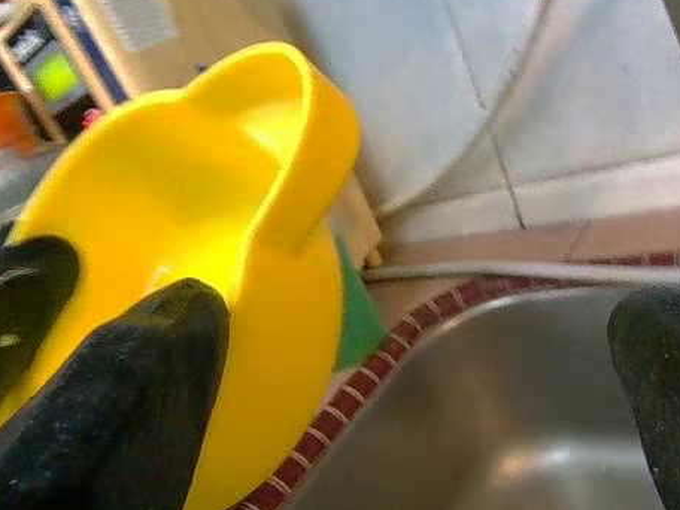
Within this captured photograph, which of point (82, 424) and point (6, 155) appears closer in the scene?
point (82, 424)

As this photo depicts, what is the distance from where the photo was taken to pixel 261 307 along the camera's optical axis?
0.118 metres

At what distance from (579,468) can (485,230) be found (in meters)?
0.196

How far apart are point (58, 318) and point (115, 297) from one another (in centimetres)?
1.6

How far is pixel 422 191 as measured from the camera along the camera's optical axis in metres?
0.499

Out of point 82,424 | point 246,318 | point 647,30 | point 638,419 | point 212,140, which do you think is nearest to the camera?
point 82,424

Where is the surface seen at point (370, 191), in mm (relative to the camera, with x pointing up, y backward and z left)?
(56, -542, -28)

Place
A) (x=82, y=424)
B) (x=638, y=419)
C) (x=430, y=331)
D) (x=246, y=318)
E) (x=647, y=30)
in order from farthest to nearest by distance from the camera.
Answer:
(x=430, y=331) → (x=647, y=30) → (x=246, y=318) → (x=638, y=419) → (x=82, y=424)

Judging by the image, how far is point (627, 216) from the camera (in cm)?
40.9

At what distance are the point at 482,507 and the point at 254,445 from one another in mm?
341

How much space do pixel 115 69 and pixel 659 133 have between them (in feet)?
1.120

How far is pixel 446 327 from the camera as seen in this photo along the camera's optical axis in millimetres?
414

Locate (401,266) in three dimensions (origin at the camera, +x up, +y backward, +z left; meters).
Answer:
(-0.009, -0.479, -0.049)

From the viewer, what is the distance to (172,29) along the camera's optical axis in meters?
0.389

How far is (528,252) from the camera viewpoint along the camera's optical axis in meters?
0.427

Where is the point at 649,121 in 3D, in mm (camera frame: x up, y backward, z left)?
(86, -377, -198)

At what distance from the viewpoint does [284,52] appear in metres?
0.125

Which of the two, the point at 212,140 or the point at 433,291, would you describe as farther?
the point at 433,291

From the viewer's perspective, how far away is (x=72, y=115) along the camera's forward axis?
17.13 inches

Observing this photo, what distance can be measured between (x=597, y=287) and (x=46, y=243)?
30.5 centimetres

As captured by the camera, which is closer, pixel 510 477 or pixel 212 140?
pixel 212 140

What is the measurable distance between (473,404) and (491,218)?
0.152 m

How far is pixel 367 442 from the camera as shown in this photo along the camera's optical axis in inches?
14.47
